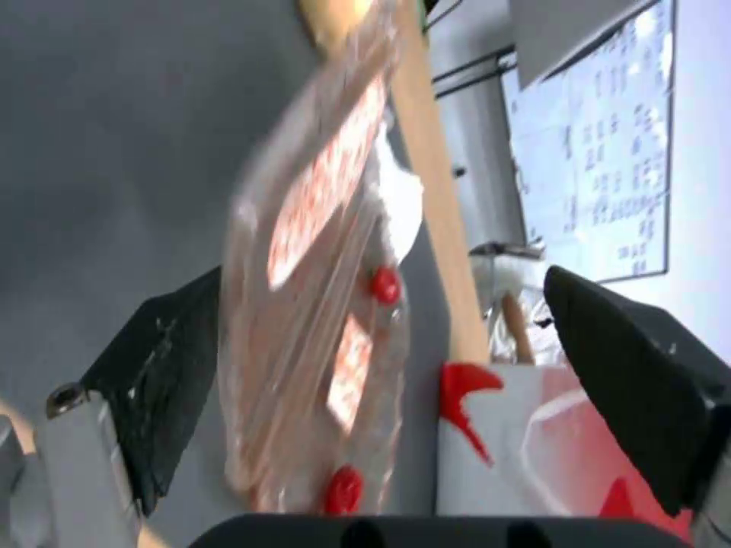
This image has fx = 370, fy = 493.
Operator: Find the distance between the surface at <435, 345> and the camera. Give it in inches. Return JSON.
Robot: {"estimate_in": 19.8}
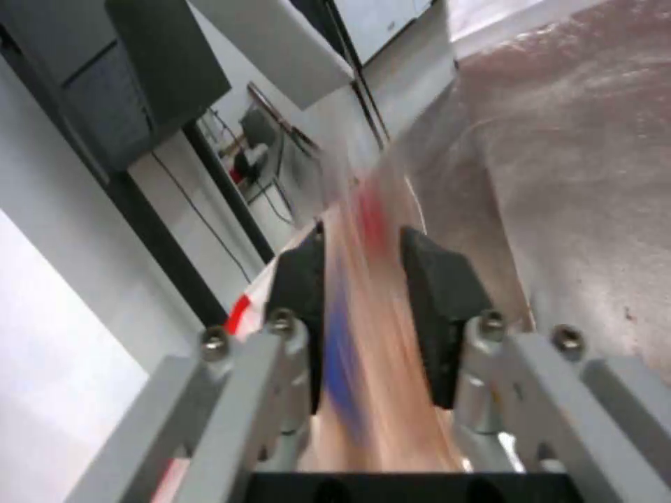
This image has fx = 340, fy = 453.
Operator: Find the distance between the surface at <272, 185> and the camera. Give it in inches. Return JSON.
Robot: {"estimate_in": 71.5}
